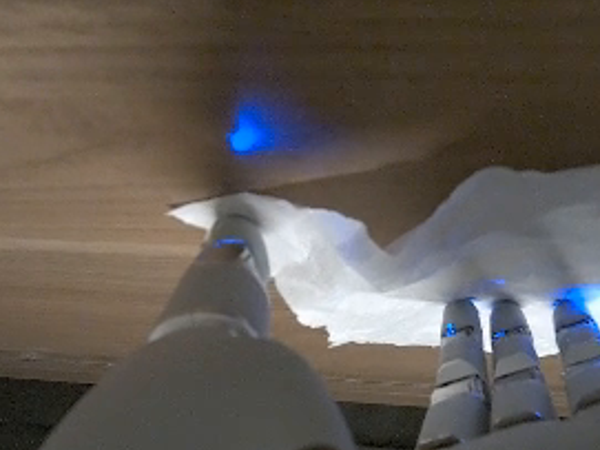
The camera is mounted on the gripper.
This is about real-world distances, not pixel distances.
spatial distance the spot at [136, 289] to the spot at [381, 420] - 65.1 cm
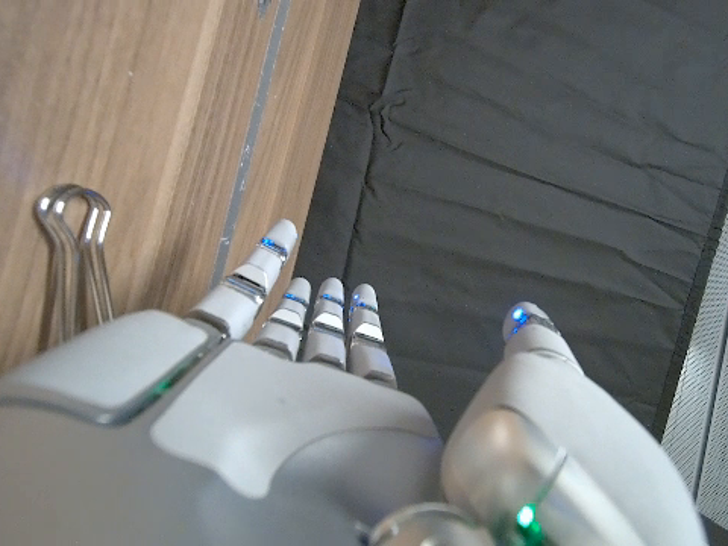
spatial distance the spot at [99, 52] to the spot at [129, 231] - 6.3 cm
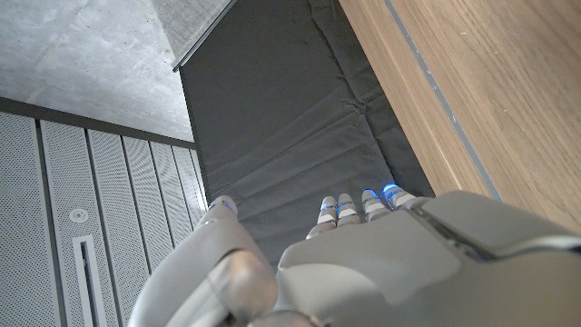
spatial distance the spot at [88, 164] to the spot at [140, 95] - 49.1 cm
